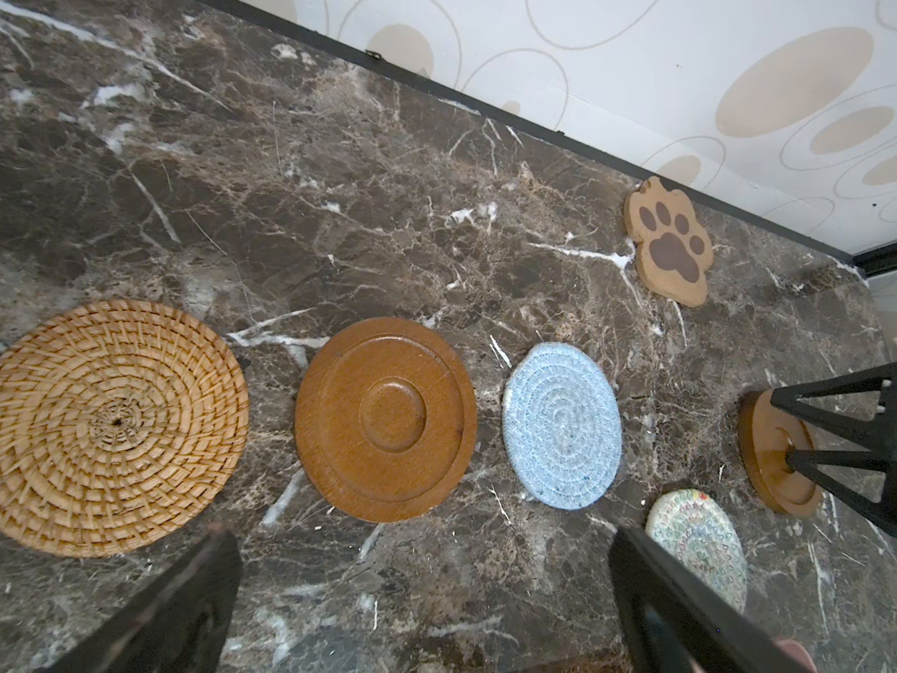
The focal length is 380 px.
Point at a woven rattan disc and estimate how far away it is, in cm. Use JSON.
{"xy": [103, 428], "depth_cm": 17.1}
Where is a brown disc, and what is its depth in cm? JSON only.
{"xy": [384, 398], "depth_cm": 22.3}
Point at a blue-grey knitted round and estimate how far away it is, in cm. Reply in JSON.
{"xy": [560, 405], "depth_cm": 27.2}
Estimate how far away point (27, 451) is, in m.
0.159
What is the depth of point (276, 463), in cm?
19.9
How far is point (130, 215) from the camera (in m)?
0.199
